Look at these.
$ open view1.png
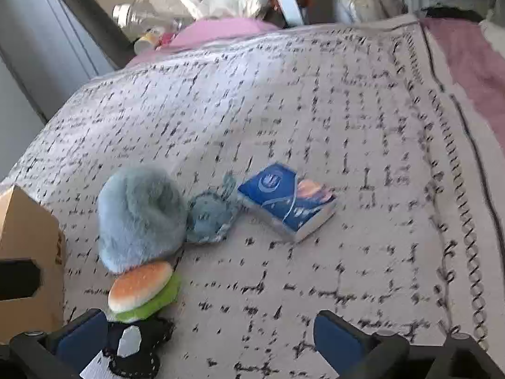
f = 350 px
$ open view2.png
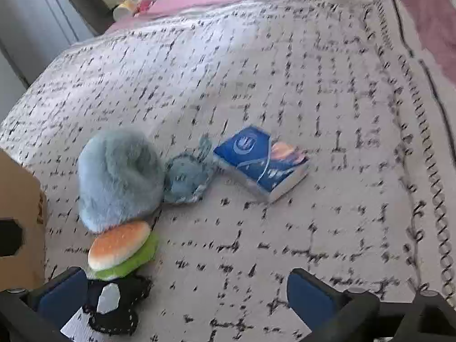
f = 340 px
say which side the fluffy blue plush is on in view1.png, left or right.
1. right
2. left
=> 2. left
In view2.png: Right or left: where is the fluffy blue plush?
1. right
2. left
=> 2. left
